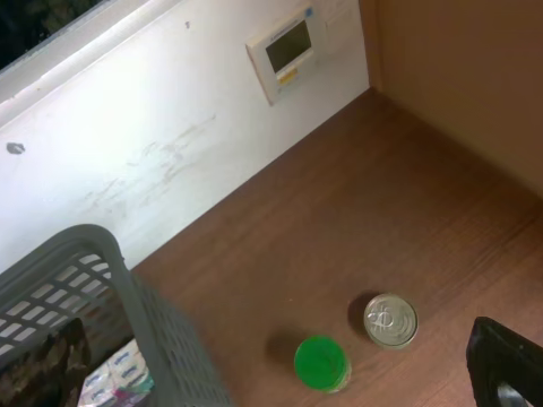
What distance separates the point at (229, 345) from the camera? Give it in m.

Roughly 0.604 m.

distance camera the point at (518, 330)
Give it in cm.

Around 49.4 cm.

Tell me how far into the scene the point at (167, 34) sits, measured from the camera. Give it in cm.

48.5 cm, roughly.

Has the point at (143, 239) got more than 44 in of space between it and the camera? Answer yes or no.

No

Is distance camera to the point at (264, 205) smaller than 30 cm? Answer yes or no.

No

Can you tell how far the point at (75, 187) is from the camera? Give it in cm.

Depth: 55.6 cm.

